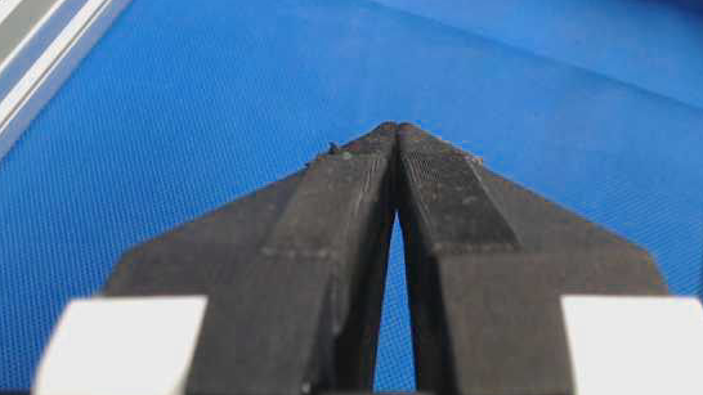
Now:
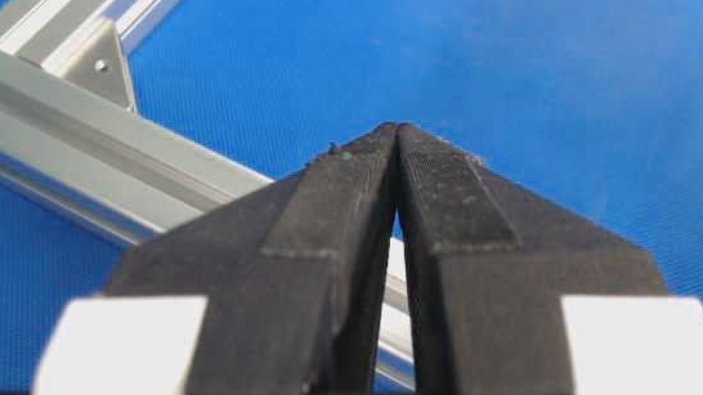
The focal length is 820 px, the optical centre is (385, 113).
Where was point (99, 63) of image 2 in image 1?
out of view
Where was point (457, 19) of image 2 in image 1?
hidden
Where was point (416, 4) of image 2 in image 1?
hidden
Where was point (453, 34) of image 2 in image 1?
hidden
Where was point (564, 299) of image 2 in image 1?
on the gripper
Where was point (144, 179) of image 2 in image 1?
out of view
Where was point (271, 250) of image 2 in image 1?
on the gripper
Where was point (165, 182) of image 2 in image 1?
out of view
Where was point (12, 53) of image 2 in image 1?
out of view
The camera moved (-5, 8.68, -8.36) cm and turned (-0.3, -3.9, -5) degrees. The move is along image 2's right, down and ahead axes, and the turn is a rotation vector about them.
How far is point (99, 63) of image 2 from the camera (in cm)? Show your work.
Match in image 1: out of view, so can't triangulate
Depth ≈ 27.5 cm
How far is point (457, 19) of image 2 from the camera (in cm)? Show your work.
Match in image 1: hidden, so can't triangulate
Depth ≈ 30.2 cm
